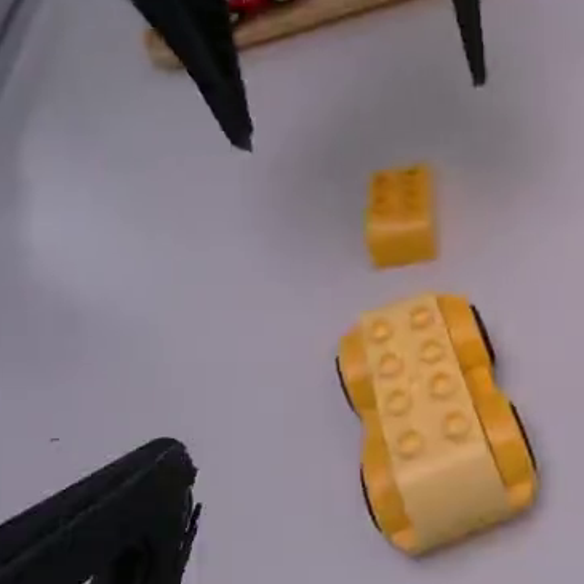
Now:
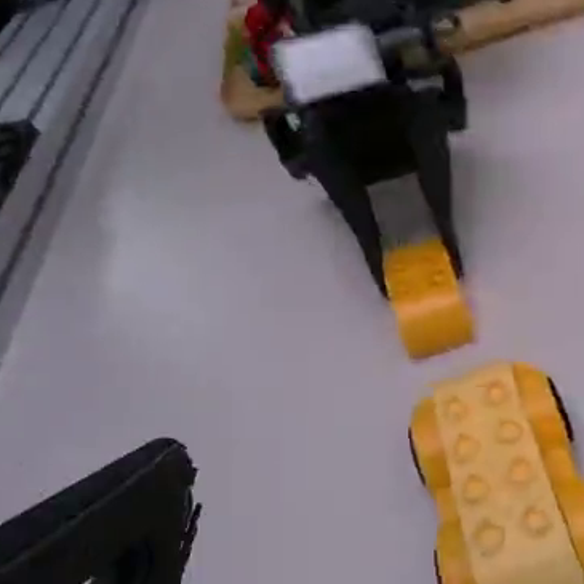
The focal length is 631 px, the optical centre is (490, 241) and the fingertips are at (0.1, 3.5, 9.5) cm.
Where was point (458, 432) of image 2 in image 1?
[383, 351]
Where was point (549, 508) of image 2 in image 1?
[469, 417]
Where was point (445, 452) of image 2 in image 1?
[370, 370]
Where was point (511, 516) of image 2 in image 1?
[432, 425]
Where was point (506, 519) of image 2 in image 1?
[427, 427]
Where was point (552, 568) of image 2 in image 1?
[470, 469]
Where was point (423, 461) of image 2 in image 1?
[350, 384]
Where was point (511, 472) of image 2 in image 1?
[433, 386]
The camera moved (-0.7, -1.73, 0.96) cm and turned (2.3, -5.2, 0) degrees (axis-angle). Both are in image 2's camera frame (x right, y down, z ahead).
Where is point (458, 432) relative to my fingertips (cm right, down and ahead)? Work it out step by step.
In image 1: (383, 351)
Lens distortion: small
With the camera's turn undone = (383, 351) rotated by (-2.3, 5.2, 0) degrees = (441, 376)
Disparity in y = 376 - 432 = -56 px
Pixels from centre = 376 - 241 = 135 px
Depth = (focal length * move down - pixels from centre * move ahead) / disparity = (631 * (-1.73) - 135 * 0.96) / (-56) = (-1091.63 - 129.6) / (-56) = -1221.23 / (-56) = 21.8 cm
Right of the camera = (x - centre x) * depth / focal length = (458 - 490) * 21.8 / 631 = -1.1 cm
Down from the camera = (y - centre y) * depth / focal length = (432 - 241) * 21.8 / 631 = 6.6 cm
From the fingertips = (right, down, depth) - fingertips = (-1.1, 6.6, 21.8) - (0.1, 3.5, 9.5) = (-1.2, 3.1, 12.3) cm
Would the fingertips close on that exact spot? no
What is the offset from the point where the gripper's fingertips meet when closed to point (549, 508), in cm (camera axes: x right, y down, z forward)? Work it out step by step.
In image 1: (469, 417)
Lens distortion: small
With the camera's turn undone = (469, 417) rotated by (-2.3, 5.2, 0) degrees = (526, 445)
Disparity in y = 445 - 508 = -63 px
Pixels from centre = 445 - 241 = 204 px
Depth = (focal length * move down - pixels from centre * move ahead) / disparity = (631 * (-1.73) - 204 * 0.96) / (-63) = (-1091.63 - 195.84) / (-63) = -1287.47 / (-63) = 20.4 cm
Right of the camera = (x - centre x) * depth / focal length = (549 - 490) * 20.4 / 631 = 1.9 cm
Down from the camera = (y - centre y) * depth / focal length = (508 - 241) * 20.4 / 631 = 8.6 cm
From the fingertips = (right, down, depth) - fingertips = (1.9, 8.6, 20.4) - (0.1, 3.5, 9.5) = (1.8, 5.1, 10.9) cm
Would the fingertips close on that exact spot? no
